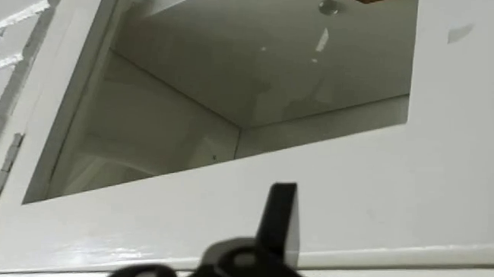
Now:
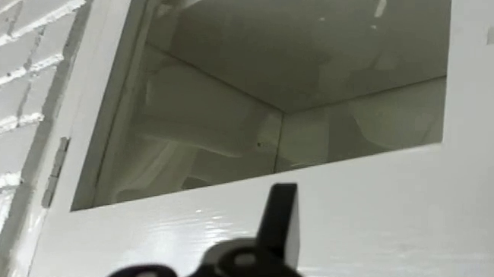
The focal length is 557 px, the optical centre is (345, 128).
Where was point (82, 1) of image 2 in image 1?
[46, 5]
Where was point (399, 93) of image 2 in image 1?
[354, 112]
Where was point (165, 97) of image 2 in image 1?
[123, 104]
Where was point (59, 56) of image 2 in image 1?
[18, 56]
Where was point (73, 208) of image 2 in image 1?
[25, 201]
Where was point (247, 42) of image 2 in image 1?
[209, 54]
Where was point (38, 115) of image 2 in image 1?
out of view
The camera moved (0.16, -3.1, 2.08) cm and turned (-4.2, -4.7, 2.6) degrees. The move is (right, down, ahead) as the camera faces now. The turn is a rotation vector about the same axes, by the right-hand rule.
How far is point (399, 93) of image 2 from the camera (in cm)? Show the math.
Same point in image 1: (354, 112)
Lens distortion: small
Without the rotation = (354, 112) rotated by (4.2, 4.7, -2.6) degrees = (398, 69)
Shift in y = 69 - 93 = -24 px
Pixels from centre = 69 - 128 = -59 px
Depth = (focal length * move down - pixels from centre * move ahead) / shift = (557 * (-3.1) - (-59) * 2.08) / (-24) = (-1726.7 - (-122.72)) / (-24) = -1603.98 / (-24) = 66.8 cm
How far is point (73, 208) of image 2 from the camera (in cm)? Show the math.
Same point in image 1: (25, 201)
Lens distortion: small
Without the rotation = (25, 201) rotated by (4.2, 4.7, -2.6) degrees = (88, 170)
Shift in y = 170 - 208 = -38 px
Pixels from centre = 170 - 128 = 42 px
Depth = (focal length * move down - pixels from centre * move ahead) / shift = (557 * (-3.1) - 42 * 2.08) / (-38) = (-1726.7 - 87.36) / (-38) = -1814.06 / (-38) = 47.7 cm
